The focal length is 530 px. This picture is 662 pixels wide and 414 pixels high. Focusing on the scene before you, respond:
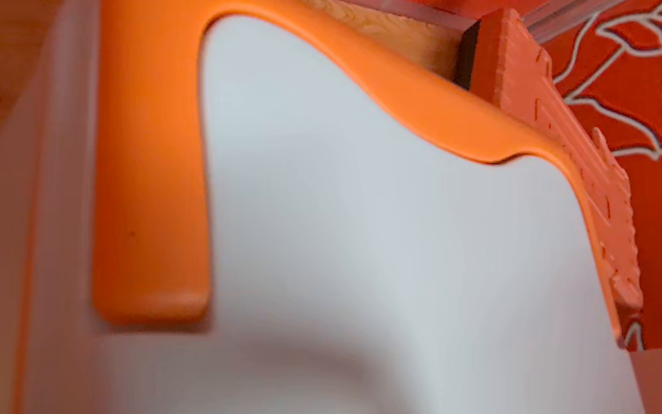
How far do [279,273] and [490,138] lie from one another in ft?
0.369

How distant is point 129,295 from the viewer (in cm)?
7.9

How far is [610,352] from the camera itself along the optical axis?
0.817ft

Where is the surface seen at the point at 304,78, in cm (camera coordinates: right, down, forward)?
(-0.7, -2.8, 12.1)

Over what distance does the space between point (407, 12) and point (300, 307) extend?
0.507 m

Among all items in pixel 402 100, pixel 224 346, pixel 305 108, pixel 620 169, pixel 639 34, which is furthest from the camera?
pixel 639 34

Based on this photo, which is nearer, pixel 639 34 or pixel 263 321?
pixel 263 321

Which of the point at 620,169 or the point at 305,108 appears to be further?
the point at 620,169

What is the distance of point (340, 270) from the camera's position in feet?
0.386

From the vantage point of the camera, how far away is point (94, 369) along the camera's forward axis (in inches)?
2.94

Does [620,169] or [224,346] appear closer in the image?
[224,346]

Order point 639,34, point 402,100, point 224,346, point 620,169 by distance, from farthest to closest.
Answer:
point 639,34 → point 620,169 → point 402,100 → point 224,346

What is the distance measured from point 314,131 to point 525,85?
451 mm

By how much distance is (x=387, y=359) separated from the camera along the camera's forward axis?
124mm

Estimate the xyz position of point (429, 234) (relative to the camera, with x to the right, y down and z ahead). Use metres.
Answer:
(0.025, 0.007, 0.148)

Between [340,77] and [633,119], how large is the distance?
0.696 meters

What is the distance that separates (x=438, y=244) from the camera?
15.0 centimetres

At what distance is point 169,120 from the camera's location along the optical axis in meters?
0.089

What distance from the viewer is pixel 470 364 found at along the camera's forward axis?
15.1 cm

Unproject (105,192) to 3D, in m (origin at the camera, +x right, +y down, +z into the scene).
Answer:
(-0.037, -0.002, 0.081)

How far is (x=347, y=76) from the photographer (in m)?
0.133

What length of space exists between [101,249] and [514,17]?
552mm

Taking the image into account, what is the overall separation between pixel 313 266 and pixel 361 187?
25mm
